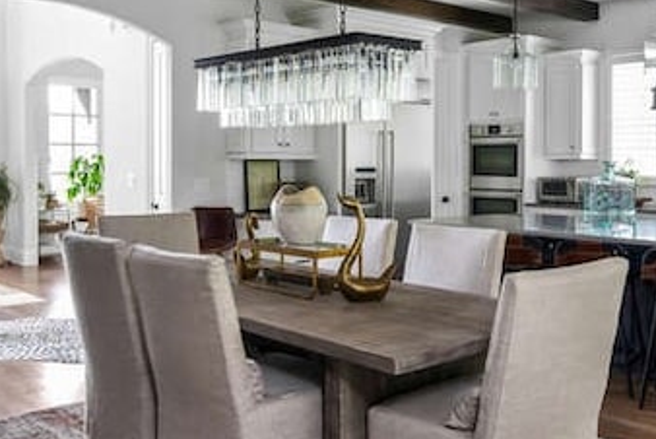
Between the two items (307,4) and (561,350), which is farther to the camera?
(307,4)

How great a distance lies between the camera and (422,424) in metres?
2.35

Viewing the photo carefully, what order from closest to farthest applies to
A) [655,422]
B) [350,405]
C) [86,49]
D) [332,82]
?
[350,405] < [332,82] < [655,422] < [86,49]

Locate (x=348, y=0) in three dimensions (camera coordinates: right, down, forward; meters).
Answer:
(0.17, -1.78, 6.54)

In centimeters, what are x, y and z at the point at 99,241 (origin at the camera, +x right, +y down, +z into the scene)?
(-79, 7, 301)

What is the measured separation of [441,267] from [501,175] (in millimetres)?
4024

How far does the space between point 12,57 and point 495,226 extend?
7027 millimetres

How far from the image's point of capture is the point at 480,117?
7.58 meters

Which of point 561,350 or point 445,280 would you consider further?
point 445,280

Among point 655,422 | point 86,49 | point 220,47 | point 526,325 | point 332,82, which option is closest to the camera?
point 526,325

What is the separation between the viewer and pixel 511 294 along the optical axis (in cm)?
205

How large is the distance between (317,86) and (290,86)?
18cm

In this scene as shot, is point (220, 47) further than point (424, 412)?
Yes

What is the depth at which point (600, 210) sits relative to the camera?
192 inches

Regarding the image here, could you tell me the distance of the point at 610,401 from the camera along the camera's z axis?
407 centimetres

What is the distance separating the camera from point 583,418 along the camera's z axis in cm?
236

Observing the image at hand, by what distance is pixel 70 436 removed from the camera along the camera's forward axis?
12.7 ft

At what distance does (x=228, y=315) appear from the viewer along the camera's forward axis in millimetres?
2497

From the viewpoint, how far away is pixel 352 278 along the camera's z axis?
3.10 m

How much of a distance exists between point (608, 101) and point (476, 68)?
1292 millimetres

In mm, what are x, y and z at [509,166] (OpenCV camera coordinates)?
(1683, -492, 7327)

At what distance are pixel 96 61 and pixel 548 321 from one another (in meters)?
7.90

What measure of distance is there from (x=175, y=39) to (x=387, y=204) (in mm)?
2511
